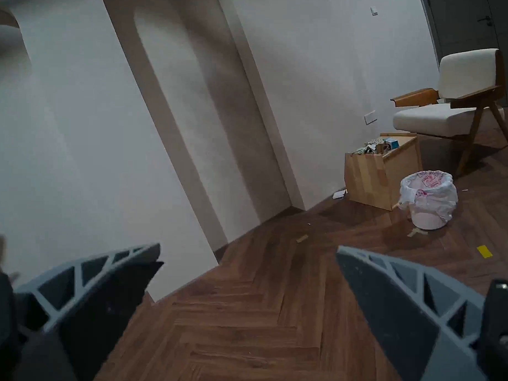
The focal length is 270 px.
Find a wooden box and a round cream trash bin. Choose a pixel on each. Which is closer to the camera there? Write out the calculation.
Wooden box: at (373, 176), depth ~ 169.1 cm
Round cream trash bin: at (429, 193), depth ~ 127.8 cm
Compare the depths: 127.8 < 169.1
Closer: round cream trash bin
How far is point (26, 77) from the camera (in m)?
1.391
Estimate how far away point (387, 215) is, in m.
1.656
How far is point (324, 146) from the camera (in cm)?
213.2
